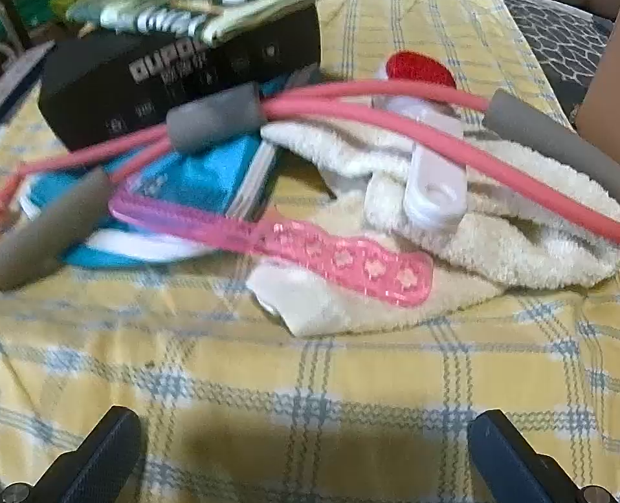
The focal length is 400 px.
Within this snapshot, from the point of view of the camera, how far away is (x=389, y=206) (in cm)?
17.3

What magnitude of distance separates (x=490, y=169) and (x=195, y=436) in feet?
0.51

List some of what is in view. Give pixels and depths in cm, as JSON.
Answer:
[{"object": "pink ruler", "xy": [347, 266], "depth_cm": 16.7}, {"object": "black box", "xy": [186, 72], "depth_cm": 22.5}, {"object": "cream towel", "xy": [510, 227], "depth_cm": 16.4}]

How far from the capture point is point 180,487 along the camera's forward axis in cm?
9.8

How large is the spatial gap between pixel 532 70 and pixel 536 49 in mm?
66

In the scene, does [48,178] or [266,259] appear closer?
[266,259]

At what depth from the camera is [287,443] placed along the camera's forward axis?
0.353 ft

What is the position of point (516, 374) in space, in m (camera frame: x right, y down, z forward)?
(0.070, 0.040, 0.118)

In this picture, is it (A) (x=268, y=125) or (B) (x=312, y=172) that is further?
(B) (x=312, y=172)

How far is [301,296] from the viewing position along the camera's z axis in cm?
15.7

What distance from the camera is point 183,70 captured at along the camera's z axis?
0.733 ft

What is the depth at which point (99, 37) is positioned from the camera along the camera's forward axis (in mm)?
214

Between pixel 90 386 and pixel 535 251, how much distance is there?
0.19m

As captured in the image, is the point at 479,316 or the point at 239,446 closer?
the point at 239,446

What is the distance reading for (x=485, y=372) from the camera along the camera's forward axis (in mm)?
119

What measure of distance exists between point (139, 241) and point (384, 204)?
0.13 m

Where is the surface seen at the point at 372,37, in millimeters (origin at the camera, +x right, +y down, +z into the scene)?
(58, -203, 335)

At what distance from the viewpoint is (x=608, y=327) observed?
162 millimetres
